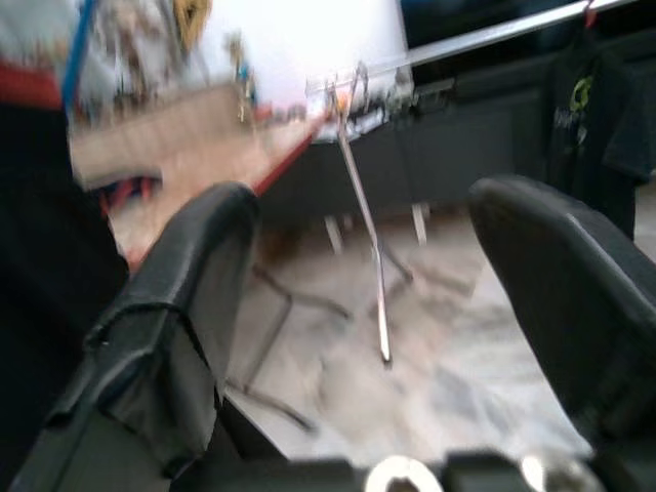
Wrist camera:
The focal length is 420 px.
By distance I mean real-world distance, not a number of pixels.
[request] How much is the distance from pixel <599, 476> to pixel <574, 267>?
[reply] approx. 1.2 inches
[request] Camera distance of pixel <584, 409>?
[reply] approx. 2.8 inches
[request] Tell me the distance between the camera and pixel <649, 163>.
[reply] approx. 33.4 inches
[request] How much is the distance from pixel <584, 409> to pixel <99, 457>?
[reply] approx. 3.0 inches
